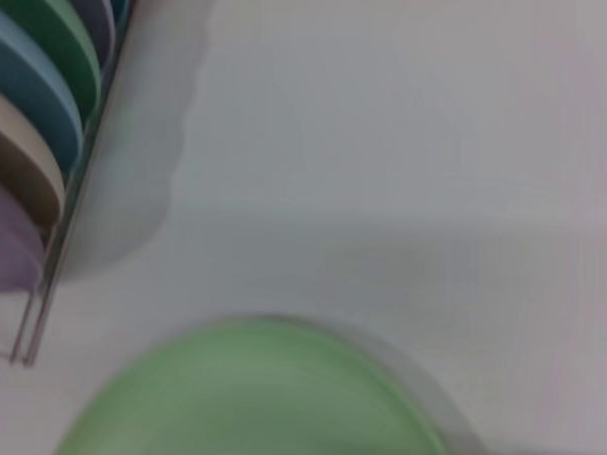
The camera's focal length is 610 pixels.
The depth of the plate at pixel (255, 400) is 29 centimeters.
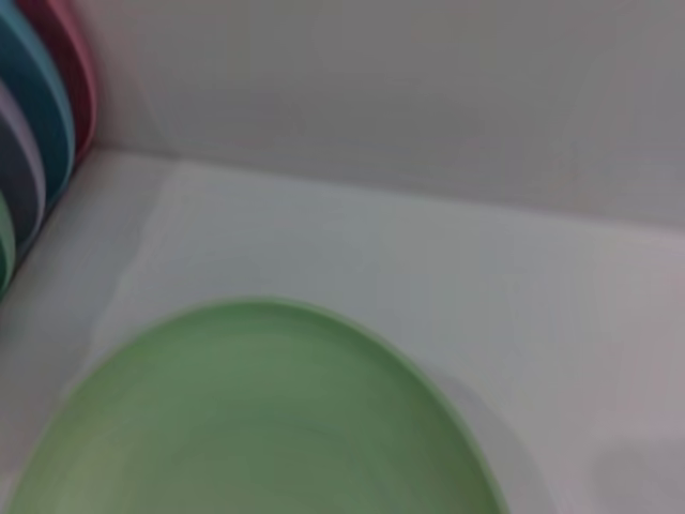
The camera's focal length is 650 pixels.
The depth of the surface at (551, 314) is 36 centimeters.
